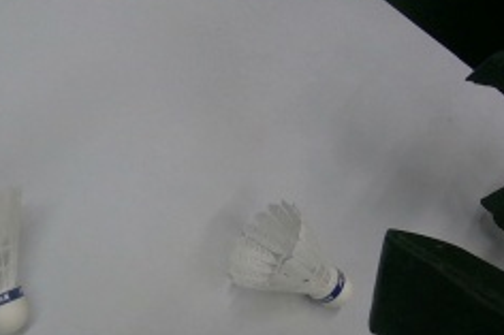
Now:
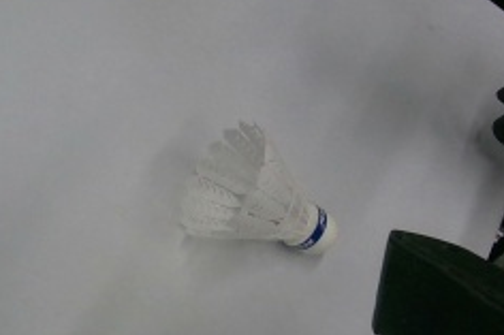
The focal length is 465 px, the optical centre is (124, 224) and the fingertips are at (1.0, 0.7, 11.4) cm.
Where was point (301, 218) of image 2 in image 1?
[324, 278]
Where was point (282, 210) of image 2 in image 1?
[310, 272]
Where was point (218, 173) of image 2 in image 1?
[261, 236]
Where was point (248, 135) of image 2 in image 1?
[287, 210]
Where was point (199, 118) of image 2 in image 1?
[248, 191]
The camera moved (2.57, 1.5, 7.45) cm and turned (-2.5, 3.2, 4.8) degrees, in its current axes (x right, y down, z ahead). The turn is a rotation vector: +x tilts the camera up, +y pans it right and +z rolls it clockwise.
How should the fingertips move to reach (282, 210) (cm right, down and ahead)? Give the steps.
In image 1: (310, 272)
Lens distortion: small
Corrected for the turn = (310, 272) rotated by (2.5, -3.2, -4.8) degrees = (282, 237)
Disparity in y = 237 - 210 = 27 px
Pixels from centre = 237 - 224 = 13 px
Depth = (focal length * move down - pixels from centre * move ahead) / disparity = (465 * 1.5 - 13 * 7.45) / 27 = (697.5 - 96.85) / 27 = 600.65 / 27 = 22.2 cm
Right of the camera = (x - centre x) * depth / focal length = (282 - 124) * 22.2 / 465 = 7.5 cm
Down from the camera = (y - centre y) * depth / focal length = (210 - 224) * 22.2 / 465 = -0.7 cm
From the fingertips = (right, down, depth) - fingertips = (7.5, -0.7, 22.2) - (1.0, 0.7, 11.4) = (6.5, -1.4, 10.8) cm
Would the fingertips close on that exact spot? no
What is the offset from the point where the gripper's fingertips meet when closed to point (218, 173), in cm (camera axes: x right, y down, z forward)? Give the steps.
In image 1: (261, 236)
Lens distortion: small
Corrected for the turn = (261, 236) rotated by (2.5, -3.2, -4.8) degrees = (233, 205)
Disparity in y = 205 - 173 = 32 px
Pixels from centre = 205 - 224 = -19 px
Depth = (focal length * move down - pixels from centre * move ahead) / disparity = (465 * 1.5 - (-19) * 7.45) / 32 = (697.5 - (-141.55)) / 32 = 839.05 / 32 = 26.2 cm
Right of the camera = (x - centre x) * depth / focal length = (218 - 124) * 26.2 / 465 = 5.3 cm
Down from the camera = (y - centre y) * depth / focal length = (173 - 224) * 26.2 / 465 = -2.9 cm
From the fingertips = (right, down, depth) - fingertips = (5.3, -2.9, 26.2) - (1.0, 0.7, 11.4) = (4.3, -3.6, 14.8) cm
Would the fingertips close on that exact spot? no
